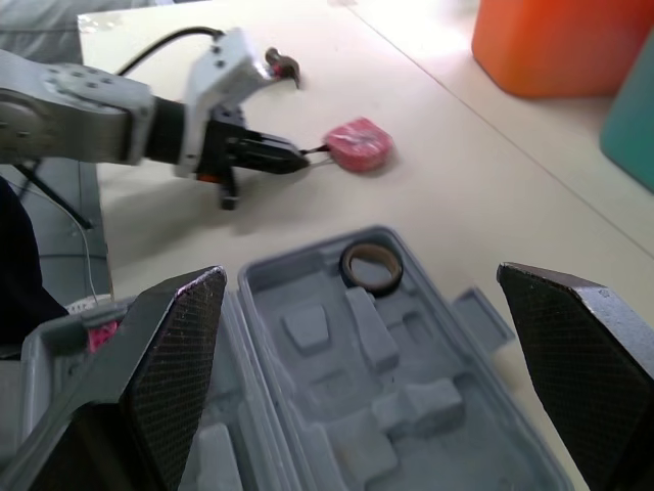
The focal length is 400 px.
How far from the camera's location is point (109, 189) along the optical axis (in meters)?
0.348

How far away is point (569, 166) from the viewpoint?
38.5 centimetres

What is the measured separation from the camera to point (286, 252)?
27.8 cm

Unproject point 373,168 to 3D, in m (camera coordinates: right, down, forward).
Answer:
(0.044, -0.070, 0.370)

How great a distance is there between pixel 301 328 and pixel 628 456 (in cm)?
20.6

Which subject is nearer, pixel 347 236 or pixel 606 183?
pixel 347 236

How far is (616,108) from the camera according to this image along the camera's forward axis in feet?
1.247

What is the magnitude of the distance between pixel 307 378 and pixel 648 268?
27.3 cm

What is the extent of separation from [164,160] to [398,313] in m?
0.210

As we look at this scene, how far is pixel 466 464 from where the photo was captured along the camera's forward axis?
206mm

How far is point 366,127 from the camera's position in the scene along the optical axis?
0.389 metres

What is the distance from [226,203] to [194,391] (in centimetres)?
25.6

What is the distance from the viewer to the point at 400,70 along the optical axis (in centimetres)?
50.5

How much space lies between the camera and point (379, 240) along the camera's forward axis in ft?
0.970

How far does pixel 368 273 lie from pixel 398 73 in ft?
1.067

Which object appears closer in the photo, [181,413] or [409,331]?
[181,413]

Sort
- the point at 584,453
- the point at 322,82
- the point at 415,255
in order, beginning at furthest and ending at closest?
the point at 322,82
the point at 415,255
the point at 584,453

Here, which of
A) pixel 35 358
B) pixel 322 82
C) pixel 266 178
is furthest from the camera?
pixel 322 82

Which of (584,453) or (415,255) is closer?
(584,453)

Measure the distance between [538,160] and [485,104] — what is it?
105mm

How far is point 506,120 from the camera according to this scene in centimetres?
43.5

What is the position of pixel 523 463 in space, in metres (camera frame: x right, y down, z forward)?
(0.101, 0.112, 0.201)

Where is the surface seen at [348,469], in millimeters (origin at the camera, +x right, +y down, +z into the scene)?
(12, 114, 202)
